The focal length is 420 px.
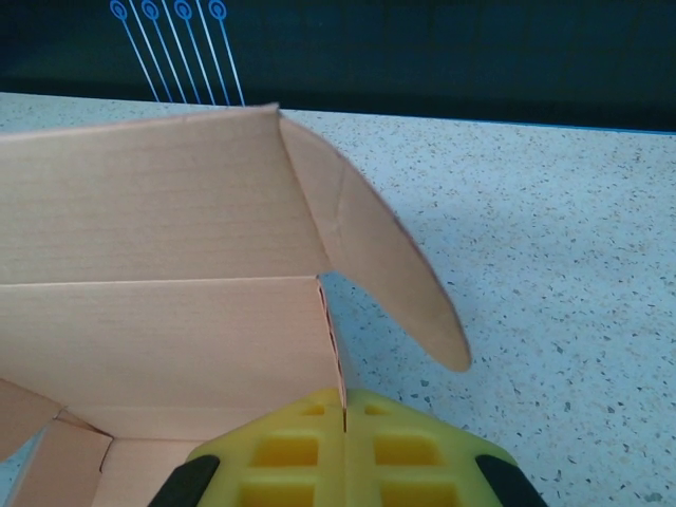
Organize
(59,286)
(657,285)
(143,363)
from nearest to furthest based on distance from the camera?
(59,286) → (143,363) → (657,285)

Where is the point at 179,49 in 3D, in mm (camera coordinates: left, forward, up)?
(165, 421, 215)

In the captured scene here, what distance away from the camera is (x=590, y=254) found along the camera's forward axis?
268 mm

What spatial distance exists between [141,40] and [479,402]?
460 millimetres

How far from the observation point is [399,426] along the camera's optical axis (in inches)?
2.85

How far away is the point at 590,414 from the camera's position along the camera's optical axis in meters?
0.205

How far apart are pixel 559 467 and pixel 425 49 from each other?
1.077 feet

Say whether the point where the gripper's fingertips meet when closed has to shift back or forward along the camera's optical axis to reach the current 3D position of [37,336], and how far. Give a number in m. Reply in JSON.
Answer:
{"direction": "forward", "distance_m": 0.022}

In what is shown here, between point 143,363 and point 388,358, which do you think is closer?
point 143,363

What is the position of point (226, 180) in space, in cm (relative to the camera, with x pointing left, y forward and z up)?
(1.7, 6.2, 1.2)

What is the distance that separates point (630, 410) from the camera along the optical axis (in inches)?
8.04

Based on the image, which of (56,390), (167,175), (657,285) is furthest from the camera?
(657,285)

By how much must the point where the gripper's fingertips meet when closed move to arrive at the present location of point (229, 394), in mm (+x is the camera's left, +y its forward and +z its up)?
(39, 49, -12)

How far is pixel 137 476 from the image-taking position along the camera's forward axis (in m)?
0.197

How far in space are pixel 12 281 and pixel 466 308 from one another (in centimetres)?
22.0

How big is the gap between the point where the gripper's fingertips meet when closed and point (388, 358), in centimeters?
14.6

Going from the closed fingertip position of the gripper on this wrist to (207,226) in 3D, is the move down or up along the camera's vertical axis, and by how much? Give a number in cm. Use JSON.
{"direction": "up", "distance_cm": 4.0}

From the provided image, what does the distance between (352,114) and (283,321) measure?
1.117 feet

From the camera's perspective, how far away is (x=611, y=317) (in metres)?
0.238

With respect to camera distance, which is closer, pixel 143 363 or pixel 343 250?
pixel 343 250

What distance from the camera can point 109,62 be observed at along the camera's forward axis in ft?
1.499

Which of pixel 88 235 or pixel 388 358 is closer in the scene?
pixel 88 235

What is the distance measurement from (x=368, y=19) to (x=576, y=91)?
19.0 centimetres

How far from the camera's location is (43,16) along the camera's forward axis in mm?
435

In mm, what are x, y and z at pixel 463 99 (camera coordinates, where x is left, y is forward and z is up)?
(-115, 385, 148)

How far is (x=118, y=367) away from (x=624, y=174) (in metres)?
0.352

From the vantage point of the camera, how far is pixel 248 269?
8.0cm
